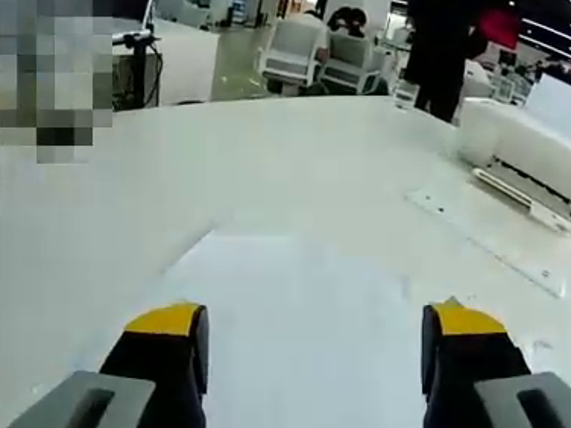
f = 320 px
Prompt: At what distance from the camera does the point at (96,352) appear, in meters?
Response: Roughly 0.194 meters.

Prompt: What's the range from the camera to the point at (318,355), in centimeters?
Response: Roughly 23.4 centimeters.

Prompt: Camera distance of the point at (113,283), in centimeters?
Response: Roughly 25.2 centimeters.

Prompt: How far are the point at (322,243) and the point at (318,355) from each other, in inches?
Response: Roughly 5.6 inches.

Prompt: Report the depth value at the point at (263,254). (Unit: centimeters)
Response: Roughly 32.1 centimeters.

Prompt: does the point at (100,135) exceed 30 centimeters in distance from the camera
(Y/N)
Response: Y.

